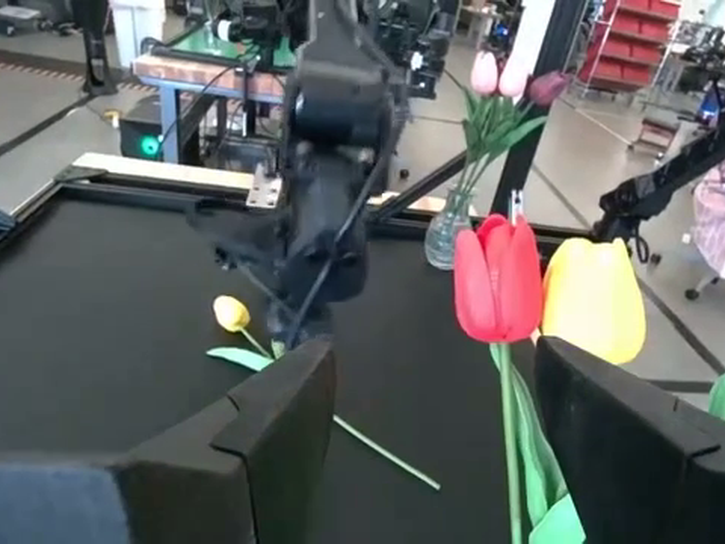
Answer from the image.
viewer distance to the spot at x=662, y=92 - 210 inches
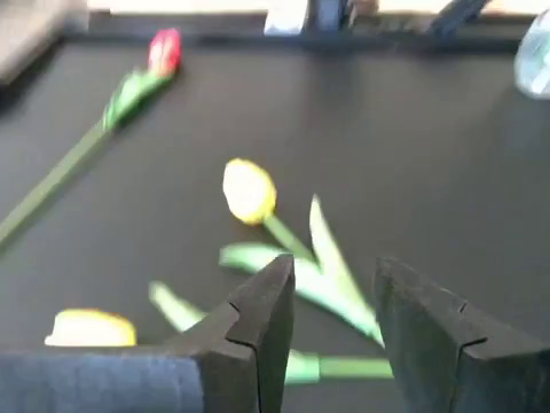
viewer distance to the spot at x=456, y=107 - 15 inches
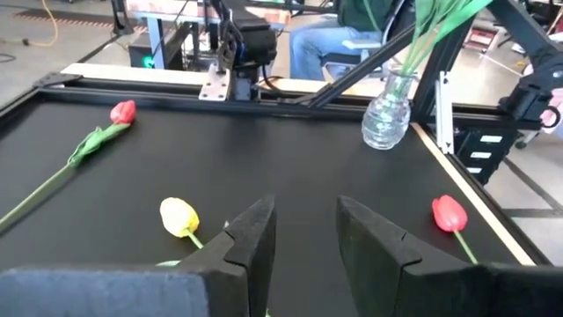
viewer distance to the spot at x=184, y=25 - 84 inches
